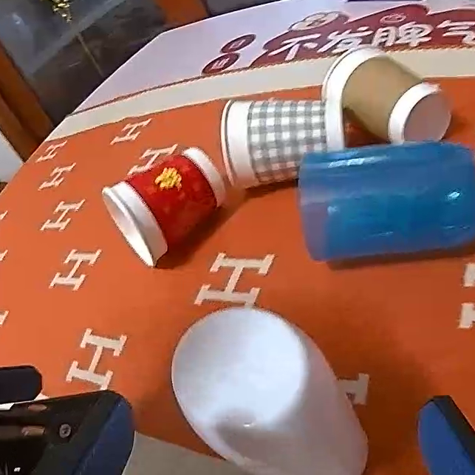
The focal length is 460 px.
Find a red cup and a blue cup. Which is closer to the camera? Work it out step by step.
Red cup: at (164, 202), depth ≈ 32.9 cm
Blue cup: at (385, 199), depth ≈ 25.2 cm
Compare the depths: 25.2 < 32.9
Closer: blue cup
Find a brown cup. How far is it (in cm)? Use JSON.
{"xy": [397, 106], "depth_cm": 31.0}
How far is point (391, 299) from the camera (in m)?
0.272
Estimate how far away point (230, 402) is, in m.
0.153
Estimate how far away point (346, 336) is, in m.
0.267
